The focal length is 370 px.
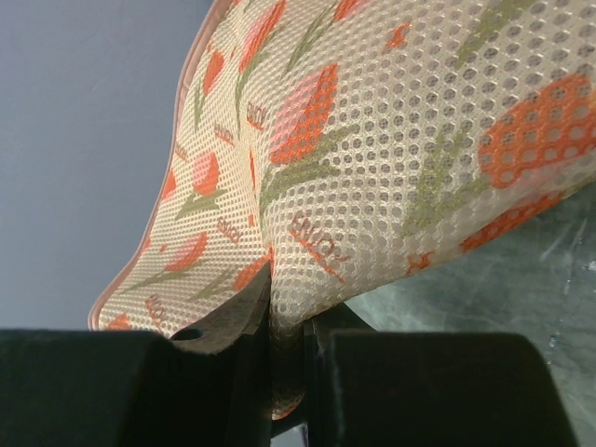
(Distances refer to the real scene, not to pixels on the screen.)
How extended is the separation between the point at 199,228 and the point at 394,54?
4.98 inches

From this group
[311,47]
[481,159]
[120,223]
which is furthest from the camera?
[120,223]

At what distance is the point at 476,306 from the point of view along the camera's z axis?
0.22m

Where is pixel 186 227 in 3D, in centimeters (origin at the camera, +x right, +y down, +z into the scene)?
(-6.1, 0.3, 18.9)

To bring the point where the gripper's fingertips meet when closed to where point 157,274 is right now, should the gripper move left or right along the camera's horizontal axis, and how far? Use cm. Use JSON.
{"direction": "left", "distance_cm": 6.7}

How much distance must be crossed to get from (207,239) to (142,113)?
1.512 ft

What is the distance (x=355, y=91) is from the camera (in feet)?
0.31

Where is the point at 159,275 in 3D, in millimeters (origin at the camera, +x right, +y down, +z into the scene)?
(-70, 26, 176)

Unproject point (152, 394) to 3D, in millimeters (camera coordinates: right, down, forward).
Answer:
(-13, 15, 31)

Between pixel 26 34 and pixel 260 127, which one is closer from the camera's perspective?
pixel 260 127

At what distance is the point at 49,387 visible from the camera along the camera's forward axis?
30 mm

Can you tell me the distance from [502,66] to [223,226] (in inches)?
5.03

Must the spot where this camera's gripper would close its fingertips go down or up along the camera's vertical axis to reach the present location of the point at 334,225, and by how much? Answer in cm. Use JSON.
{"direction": "up", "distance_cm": 1.7}

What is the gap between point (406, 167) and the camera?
0.09 m

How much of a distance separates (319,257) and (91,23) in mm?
571

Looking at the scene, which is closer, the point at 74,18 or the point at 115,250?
the point at 74,18

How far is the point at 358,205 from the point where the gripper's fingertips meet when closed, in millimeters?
66

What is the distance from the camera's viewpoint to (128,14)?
51.1 cm

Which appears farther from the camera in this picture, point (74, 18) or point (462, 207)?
point (74, 18)

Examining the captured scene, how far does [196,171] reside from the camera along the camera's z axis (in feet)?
0.63

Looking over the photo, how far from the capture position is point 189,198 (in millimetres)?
193

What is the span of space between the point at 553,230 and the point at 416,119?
131 millimetres

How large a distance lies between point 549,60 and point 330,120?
4.9 cm

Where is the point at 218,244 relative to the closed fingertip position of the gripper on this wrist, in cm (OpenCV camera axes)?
(-3.5, -0.8, 1.9)

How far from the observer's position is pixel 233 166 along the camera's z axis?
0.17 meters

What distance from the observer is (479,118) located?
0.251 feet

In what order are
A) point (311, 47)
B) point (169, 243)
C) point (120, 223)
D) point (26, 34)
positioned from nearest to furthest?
1. point (311, 47)
2. point (169, 243)
3. point (26, 34)
4. point (120, 223)
